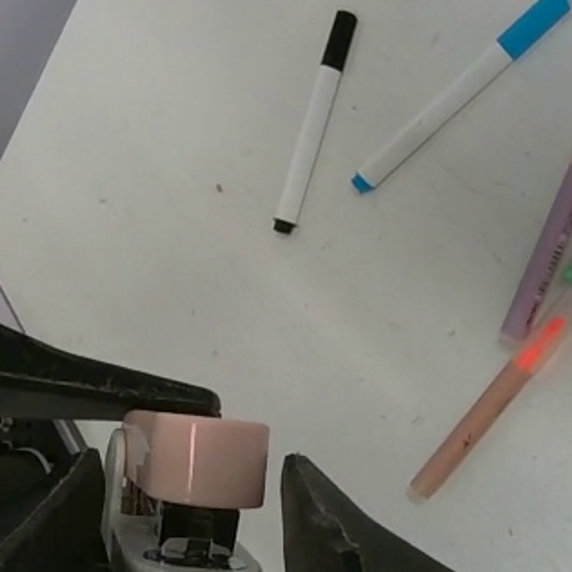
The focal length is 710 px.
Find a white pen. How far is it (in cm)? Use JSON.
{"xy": [336, 51], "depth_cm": 38.6}
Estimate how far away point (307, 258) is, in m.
0.401
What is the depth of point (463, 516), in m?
0.332
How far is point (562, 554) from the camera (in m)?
0.302
